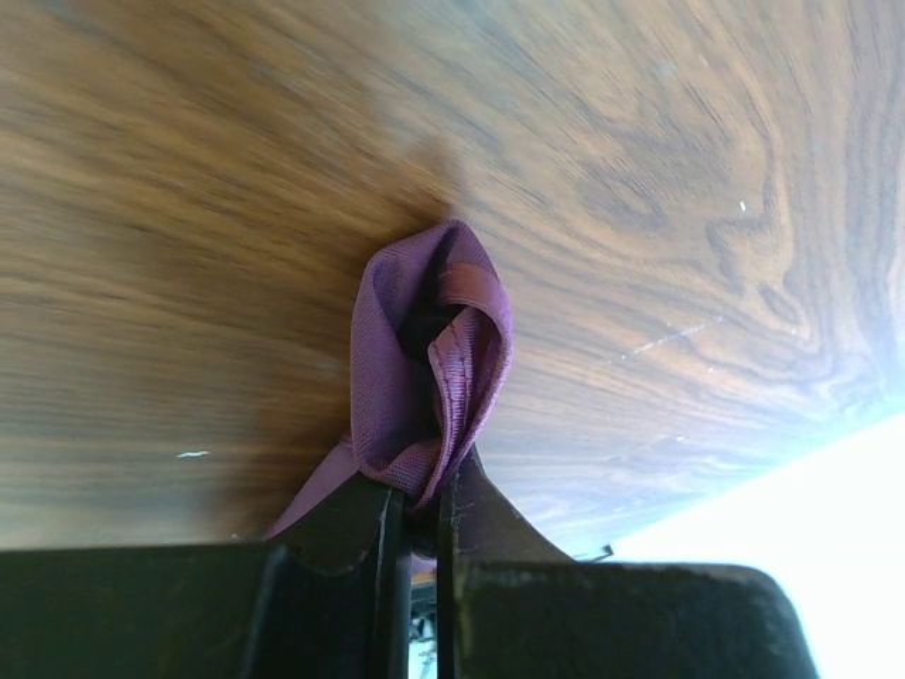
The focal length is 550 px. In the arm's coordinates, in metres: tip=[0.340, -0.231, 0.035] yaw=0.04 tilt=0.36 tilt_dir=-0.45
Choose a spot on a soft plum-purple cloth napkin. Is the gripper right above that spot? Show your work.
Soft plum-purple cloth napkin: at (431, 317)
Spot straight below the gripper: (409, 368)
Offset right in the picture: about 0.004 m
Offset up in the picture: about 0.043 m
Picture right, in the arm's axes = (cos(yaw), sin(yaw)) = (cos(0.04), sin(0.04)) = (0.999, 0.040)
Picture up, in the arm's axes = (-sin(yaw), cos(yaw)) = (-0.040, 0.999)
Move = offset right * picture right + offset up * picture up = 0.004 * (0.999, 0.040) + 0.043 * (-0.040, 0.999) = (0.002, 0.043) m
New position = tip + move = (0.340, -0.231) + (0.002, 0.043) = (0.342, -0.188) m
Distance to move = sqrt(0.002^2 + 0.043^2) = 0.043 m
Lined up (within 0.02 m)? 0.043 >= 0.02, so no
